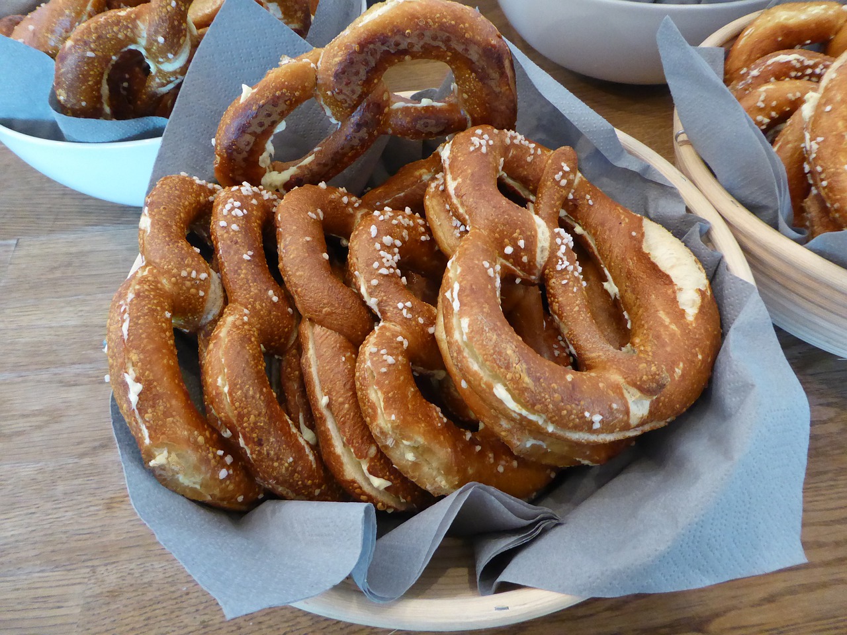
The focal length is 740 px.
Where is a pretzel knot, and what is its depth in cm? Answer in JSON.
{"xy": [550, 259], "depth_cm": 32.5}
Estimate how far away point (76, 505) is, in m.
0.348
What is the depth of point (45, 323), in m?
0.408
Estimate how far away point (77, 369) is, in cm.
39.2
